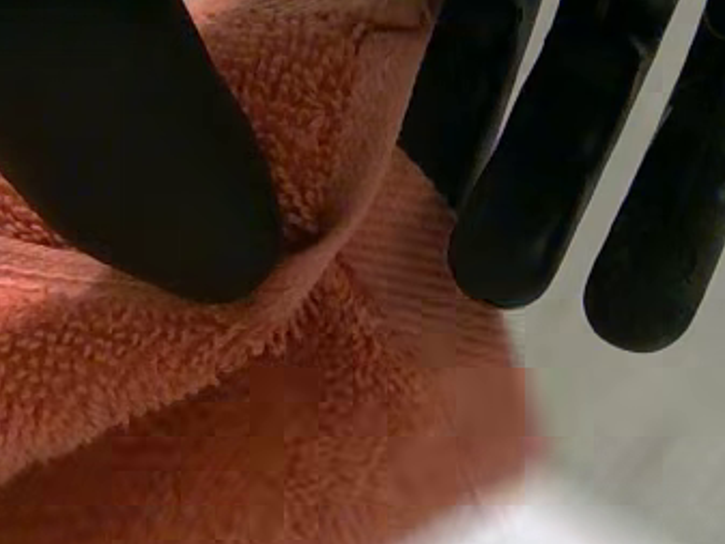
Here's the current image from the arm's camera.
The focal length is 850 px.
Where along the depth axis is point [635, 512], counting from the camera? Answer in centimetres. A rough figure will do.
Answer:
Point [635, 512] is at a depth of 64 cm.
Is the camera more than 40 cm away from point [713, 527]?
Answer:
Yes.
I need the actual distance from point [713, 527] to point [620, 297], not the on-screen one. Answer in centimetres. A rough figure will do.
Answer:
Point [713, 527] and point [620, 297] are 57 cm apart.
